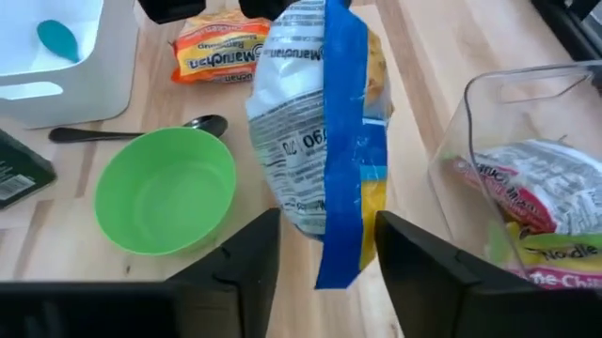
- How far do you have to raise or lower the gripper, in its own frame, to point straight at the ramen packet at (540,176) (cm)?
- Down 3.3 cm.
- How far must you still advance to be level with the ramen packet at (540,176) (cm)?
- 12.4 cm.
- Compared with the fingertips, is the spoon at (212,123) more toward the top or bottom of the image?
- Top.
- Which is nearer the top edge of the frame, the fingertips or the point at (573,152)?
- The point at (573,152).
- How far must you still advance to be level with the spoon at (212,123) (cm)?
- 20.9 cm.
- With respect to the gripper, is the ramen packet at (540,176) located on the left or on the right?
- Right.
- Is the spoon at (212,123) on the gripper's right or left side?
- Left.
